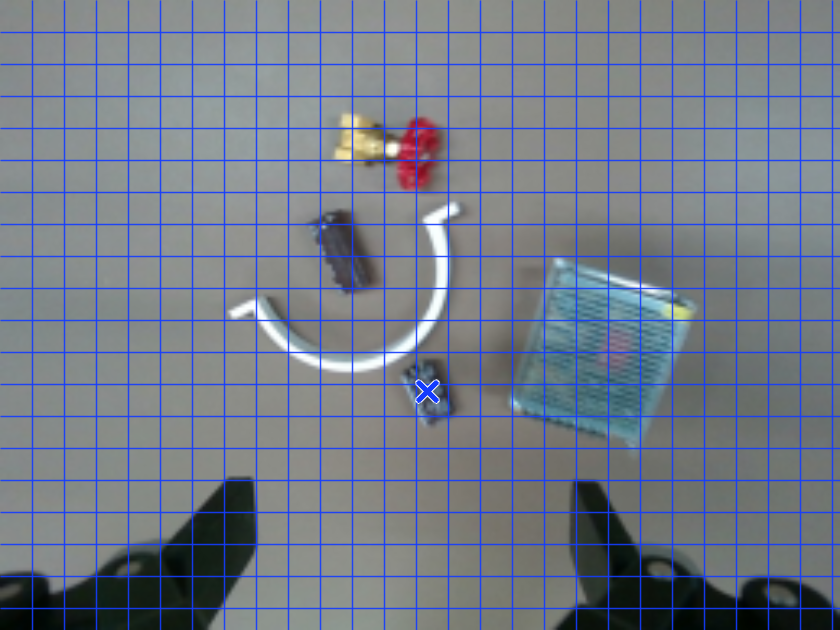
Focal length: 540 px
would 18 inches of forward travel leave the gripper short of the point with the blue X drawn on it no
